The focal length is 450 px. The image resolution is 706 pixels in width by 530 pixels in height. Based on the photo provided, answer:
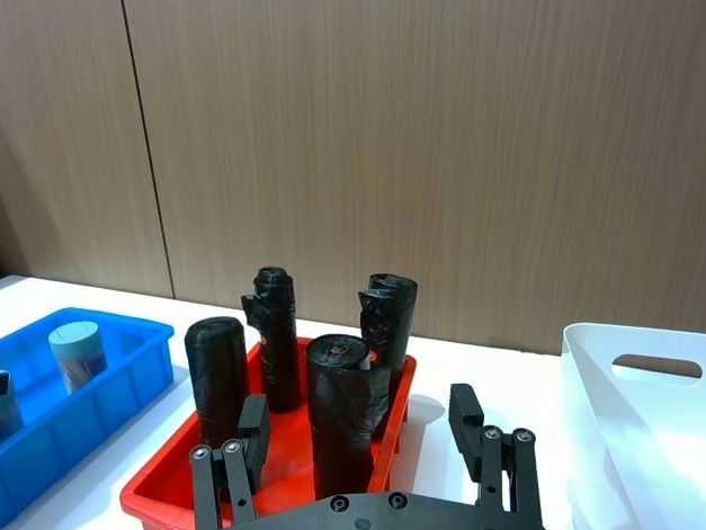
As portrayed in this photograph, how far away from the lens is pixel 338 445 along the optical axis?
0.32 m

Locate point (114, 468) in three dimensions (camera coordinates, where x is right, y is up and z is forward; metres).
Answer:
(-0.228, -0.195, 0.419)

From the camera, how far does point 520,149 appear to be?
516 mm

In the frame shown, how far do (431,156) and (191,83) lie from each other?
0.35 metres

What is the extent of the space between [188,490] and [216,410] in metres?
0.08

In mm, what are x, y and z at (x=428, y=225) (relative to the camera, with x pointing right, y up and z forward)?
(99, 52, 583)

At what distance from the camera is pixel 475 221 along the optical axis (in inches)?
22.15

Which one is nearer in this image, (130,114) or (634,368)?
(634,368)

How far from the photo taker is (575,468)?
14.06 inches

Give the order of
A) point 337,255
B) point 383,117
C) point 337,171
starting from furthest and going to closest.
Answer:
1. point 337,255
2. point 337,171
3. point 383,117

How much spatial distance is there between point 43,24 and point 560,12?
70.7 centimetres

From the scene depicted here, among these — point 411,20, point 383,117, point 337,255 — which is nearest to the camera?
point 411,20

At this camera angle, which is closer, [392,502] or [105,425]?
[392,502]

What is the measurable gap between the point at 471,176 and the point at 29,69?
0.69 metres

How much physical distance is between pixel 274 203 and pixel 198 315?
0.751 ft

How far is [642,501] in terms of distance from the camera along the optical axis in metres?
0.38

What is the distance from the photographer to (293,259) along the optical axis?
2.180ft

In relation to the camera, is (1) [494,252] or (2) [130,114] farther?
(2) [130,114]

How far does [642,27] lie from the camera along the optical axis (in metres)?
0.44

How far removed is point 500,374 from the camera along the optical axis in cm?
55.9

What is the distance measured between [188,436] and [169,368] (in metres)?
0.19

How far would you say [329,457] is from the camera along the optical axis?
12.88 inches

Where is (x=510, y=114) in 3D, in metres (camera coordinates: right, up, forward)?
(0.180, 0.173, 0.506)
